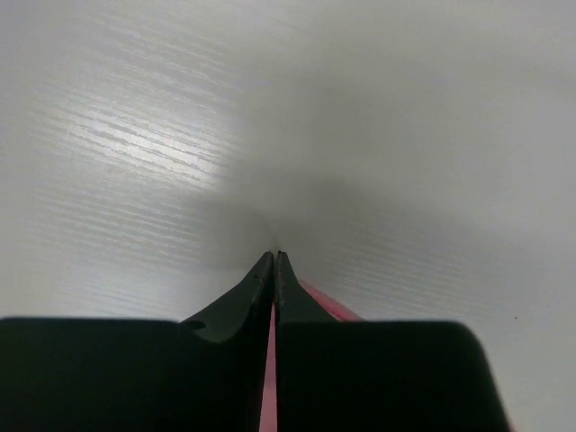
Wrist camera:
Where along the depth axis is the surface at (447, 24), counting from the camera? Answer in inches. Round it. 5 inches.
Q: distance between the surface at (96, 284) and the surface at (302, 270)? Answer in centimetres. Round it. 9 centimetres.
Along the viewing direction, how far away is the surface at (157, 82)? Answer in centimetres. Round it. 13 centimetres.
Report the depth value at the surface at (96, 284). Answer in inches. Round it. 6 inches.
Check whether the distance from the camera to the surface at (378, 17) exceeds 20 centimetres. No.
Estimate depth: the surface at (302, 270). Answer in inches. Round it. 6 inches.
